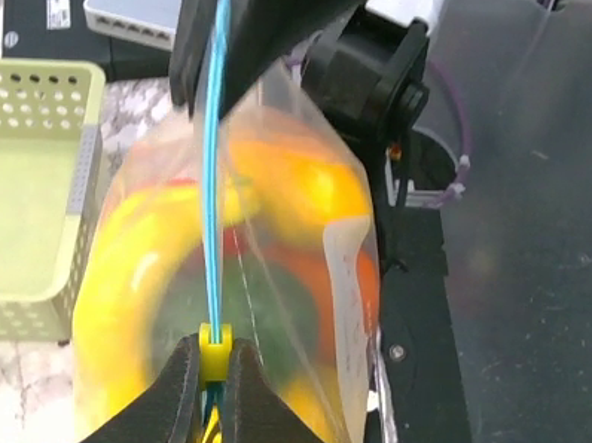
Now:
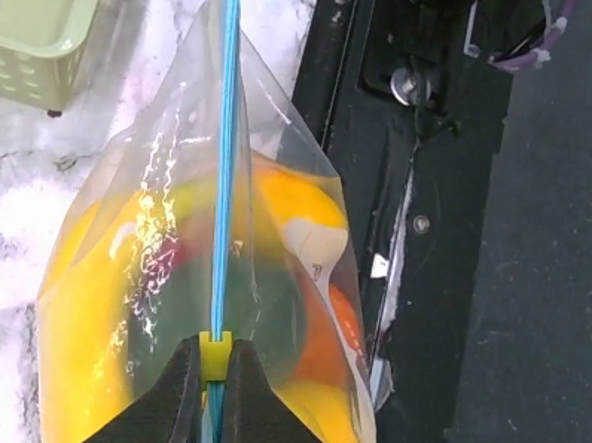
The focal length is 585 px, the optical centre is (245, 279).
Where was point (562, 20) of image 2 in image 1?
[465, 157]
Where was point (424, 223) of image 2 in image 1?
[399, 351]
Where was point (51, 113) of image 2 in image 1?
[60, 343]
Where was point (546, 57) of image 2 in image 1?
[461, 188]
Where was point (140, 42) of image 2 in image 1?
hidden
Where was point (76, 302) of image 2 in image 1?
out of view
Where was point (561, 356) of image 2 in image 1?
[575, 439]
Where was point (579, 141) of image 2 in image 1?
[518, 246]
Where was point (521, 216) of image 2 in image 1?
[487, 321]
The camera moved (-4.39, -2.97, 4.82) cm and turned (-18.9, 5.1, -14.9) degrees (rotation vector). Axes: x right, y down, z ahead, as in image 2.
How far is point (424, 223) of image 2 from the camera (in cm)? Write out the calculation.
Match in image 1: (399, 351)
Lens distortion: small
With the camera's turn undone = (399, 351) rotated by (18.9, -5.1, 14.9) degrees = (347, 189)
Shift in x = 347 - 424 = -77 px
Pixels from centre = 347 - 245 = 102 px
Depth = (focal length * move right - pixels from centre * move ahead) / shift = (585 * (-4.39) - 102 * 4.82) / (-77) = (-2568.15 - 491.64) / (-77) = -3059.79 / (-77) = 39.7 cm
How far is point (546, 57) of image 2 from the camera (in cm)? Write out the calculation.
Match in image 1: (461, 188)
Lens distortion: small
With the camera's turn undone = (461, 188) rotated by (18.9, -5.1, 14.9) degrees = (464, 40)
Shift in x = 464 - 546 = -82 px
Pixels from centre = 464 - 245 = 219 px
Depth = (focal length * move right - pixels from centre * move ahead) / shift = (585 * (-4.39) - 219 * 4.82) / (-82) = (-2568.15 - 1055.58) / (-82) = -3623.73 / (-82) = 44.2 cm
